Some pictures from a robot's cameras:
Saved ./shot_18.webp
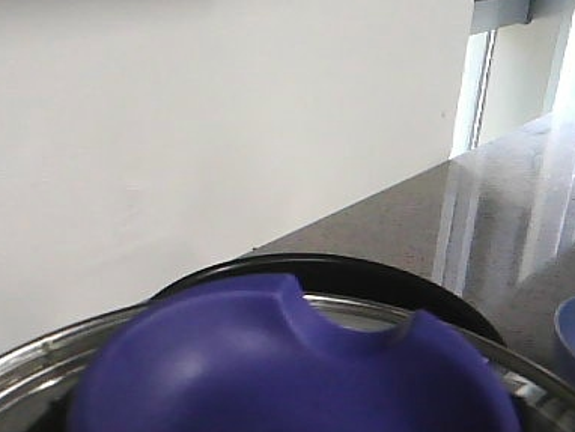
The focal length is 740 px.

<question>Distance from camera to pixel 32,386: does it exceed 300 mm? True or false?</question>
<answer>False.</answer>
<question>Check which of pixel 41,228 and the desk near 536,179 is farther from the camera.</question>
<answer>The desk near 536,179.</answer>
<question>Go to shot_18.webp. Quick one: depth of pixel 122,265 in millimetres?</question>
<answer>565 mm.</answer>
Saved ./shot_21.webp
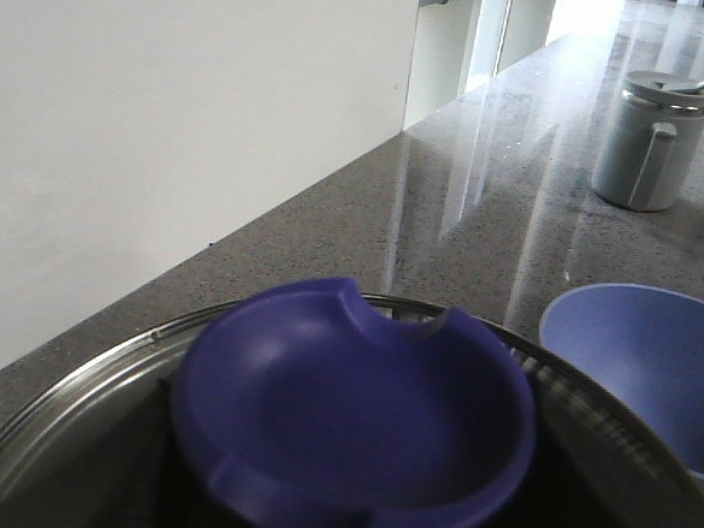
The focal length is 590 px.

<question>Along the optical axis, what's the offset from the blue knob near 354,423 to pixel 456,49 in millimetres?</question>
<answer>1334 mm.</answer>
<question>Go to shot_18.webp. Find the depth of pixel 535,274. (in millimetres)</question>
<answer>669 mm.</answer>
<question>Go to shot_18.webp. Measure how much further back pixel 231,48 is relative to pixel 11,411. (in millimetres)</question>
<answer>417 mm.</answer>
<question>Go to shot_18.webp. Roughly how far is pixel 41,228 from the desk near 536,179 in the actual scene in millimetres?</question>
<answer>580 mm.</answer>
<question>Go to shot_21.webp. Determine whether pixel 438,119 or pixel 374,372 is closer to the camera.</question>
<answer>Pixel 374,372.</answer>
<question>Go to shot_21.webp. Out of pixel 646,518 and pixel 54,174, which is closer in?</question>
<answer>Pixel 646,518.</answer>
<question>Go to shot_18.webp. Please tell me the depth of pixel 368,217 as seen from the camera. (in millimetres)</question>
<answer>749 mm.</answer>
